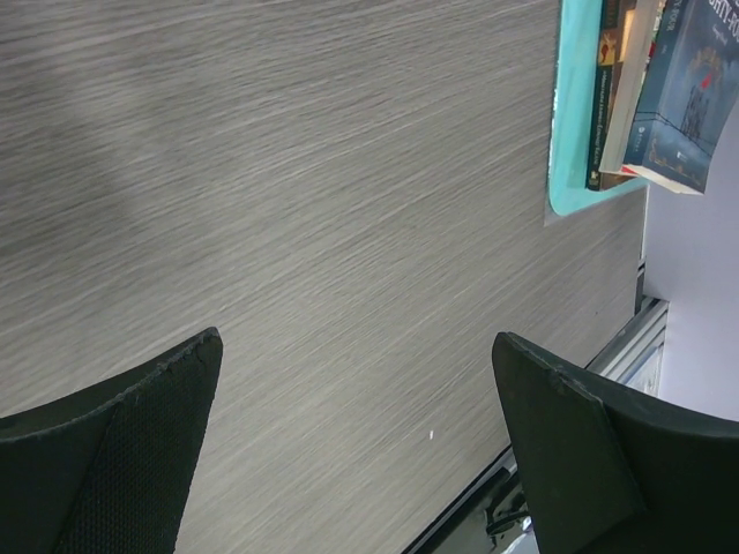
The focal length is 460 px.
How far should you strafe to line up with the blue book @ (691, 81)? -> 266 mm to the right.
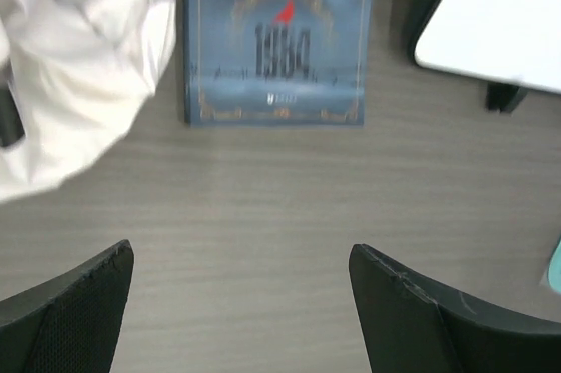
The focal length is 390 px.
How far should you strafe to line up with the blue book @ (275, 27)? -> 22 mm to the right.
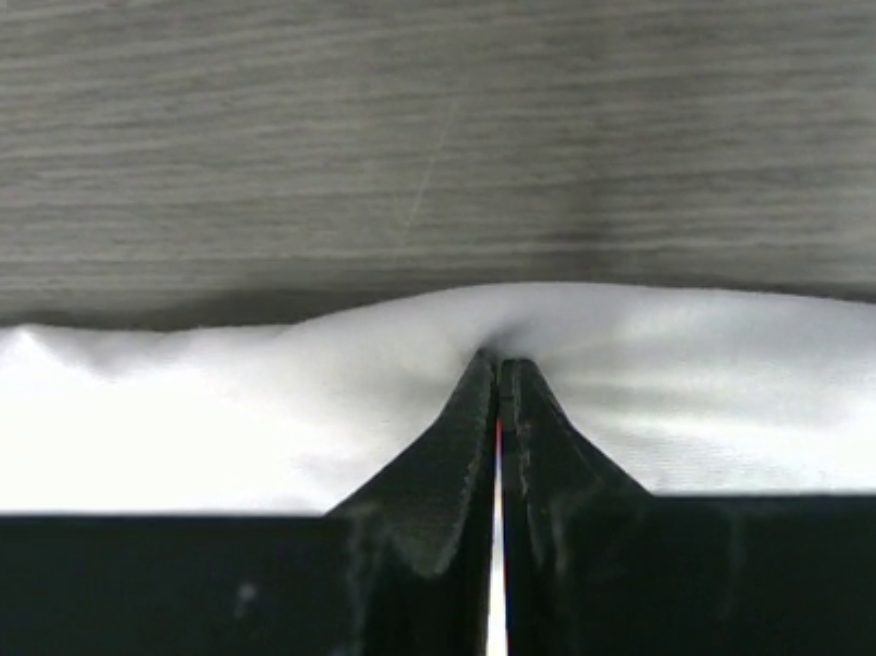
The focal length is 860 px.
How far should you strafe to line up with the white cloth @ (746, 393)? -> 39 mm to the right.
